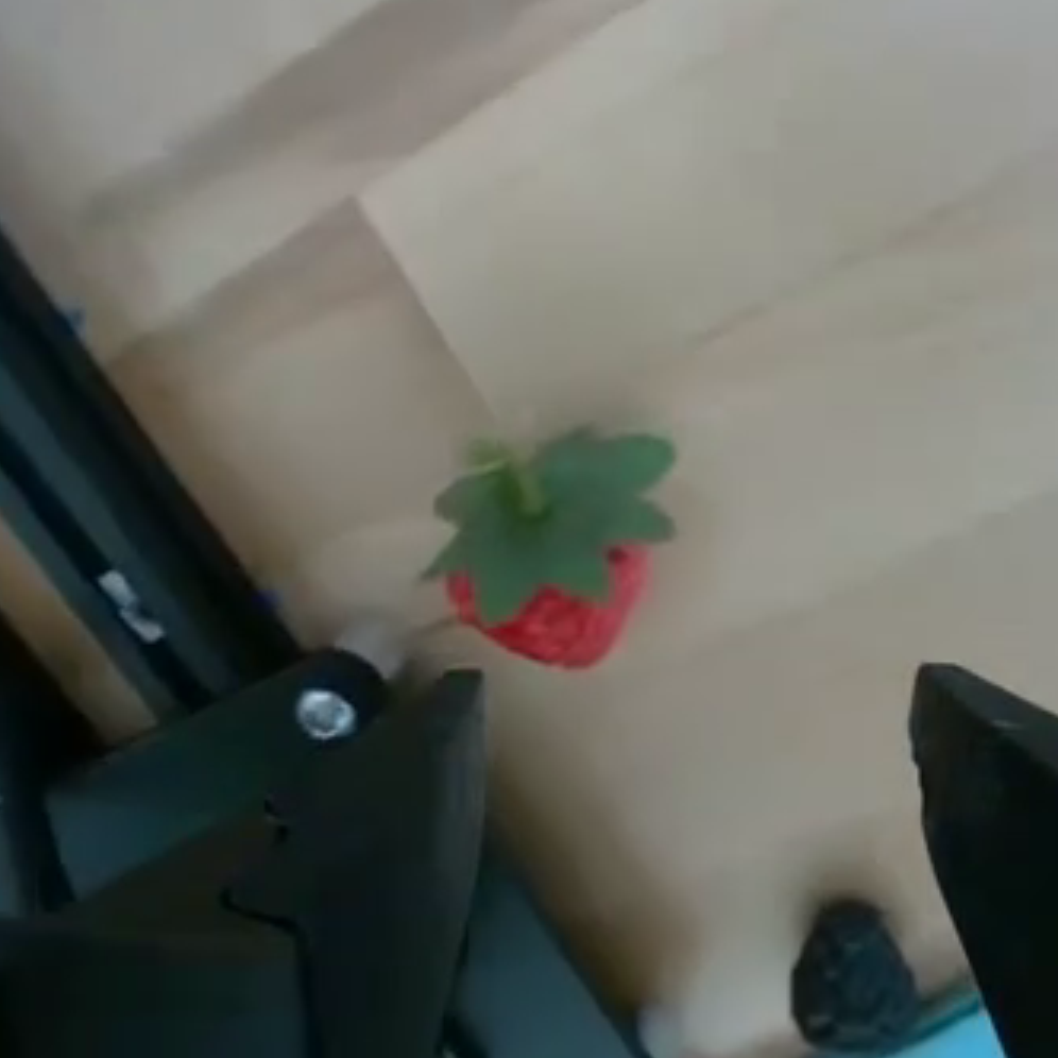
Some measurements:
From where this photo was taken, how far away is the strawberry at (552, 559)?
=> Around 15.3 cm
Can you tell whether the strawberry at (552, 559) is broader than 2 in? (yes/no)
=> No
